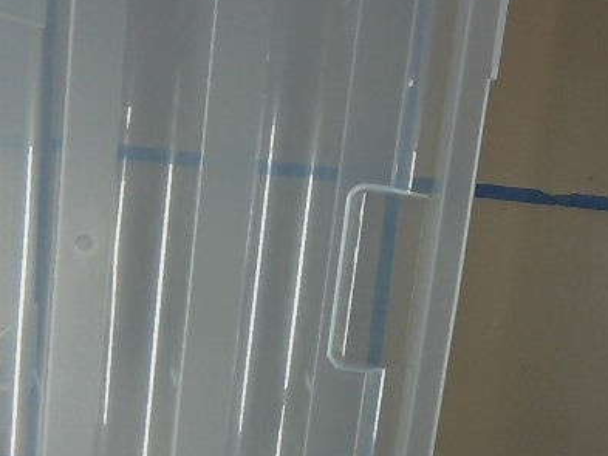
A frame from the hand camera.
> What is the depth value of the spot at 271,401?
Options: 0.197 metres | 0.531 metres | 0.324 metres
0.531 metres
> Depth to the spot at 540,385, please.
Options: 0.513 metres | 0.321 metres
0.513 metres
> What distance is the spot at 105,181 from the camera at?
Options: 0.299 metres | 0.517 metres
0.517 metres
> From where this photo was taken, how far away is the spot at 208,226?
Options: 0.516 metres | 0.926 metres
0.516 metres
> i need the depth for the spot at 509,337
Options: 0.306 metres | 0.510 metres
0.510 metres
